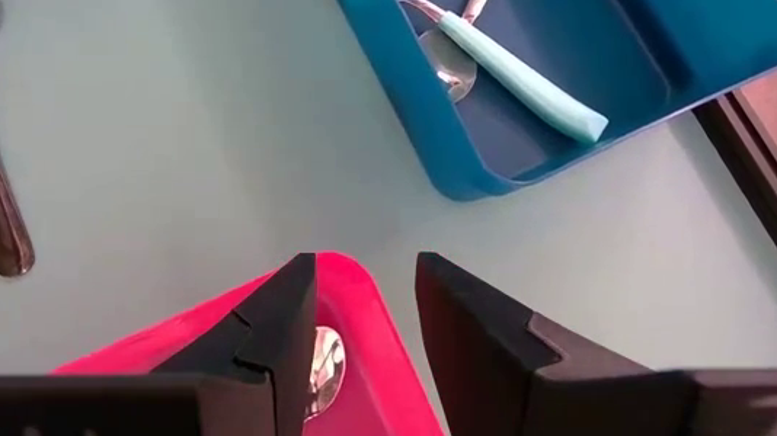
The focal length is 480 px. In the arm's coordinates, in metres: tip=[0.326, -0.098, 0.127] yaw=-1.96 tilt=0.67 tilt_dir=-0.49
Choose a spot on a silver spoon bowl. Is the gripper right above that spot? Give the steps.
Silver spoon bowl: at (326, 361)
Going straight down, the gripper lands at: (332, 322)
Gap right in the image ≈ -0.004 m
Gap up in the image ≈ -0.018 m
Image right, in the arm's axes = (cos(yaw), sin(yaw)) = (cos(-1.96), sin(-1.96)) = (-0.379, -0.925)
Image up, in the arm's axes = (-sin(yaw), cos(yaw)) = (0.925, -0.379)
Move = gap right × image right + gap up × image up = -0.004 × (-0.379, -0.925) + (-0.018) × (0.925, -0.379) = (-0.015, 0.011) m
New position = tip + move = (0.326, -0.098) + (-0.015, 0.011) = (0.311, -0.087) m
Length of the move = √((-0.015)² + 0.011²) = 0.019 m
Lined up (within 0.02 m)? 0.019 < 0.02, so yes
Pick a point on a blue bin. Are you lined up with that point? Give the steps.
Blue bin: at (684, 70)
Going straight down, the gripper lands at: (332, 322)
Gap right in the image ≈ 0.210 m
Gap up in the image ≈ 0.148 m
Image right, in the arm's axes = (cos(yaw), sin(yaw)) = (cos(-1.96), sin(-1.96)) = (-0.379, -0.925)
Image up, in the arm's axes = (-sin(yaw), cos(yaw)) = (0.925, -0.379)
Move = gap right × image right + gap up × image up = 0.210 × (-0.379, -0.925) + 0.148 × (0.925, -0.379) = (0.057, -0.250) m
New position = tip + move = (0.326, -0.098) + (0.057, -0.250) = (0.383, -0.348) m
Length of the move = √(0.057² + (-0.250)²) = 0.256 m
Lined up (within 0.02 m)? 0.256 ≥ 0.02, so no
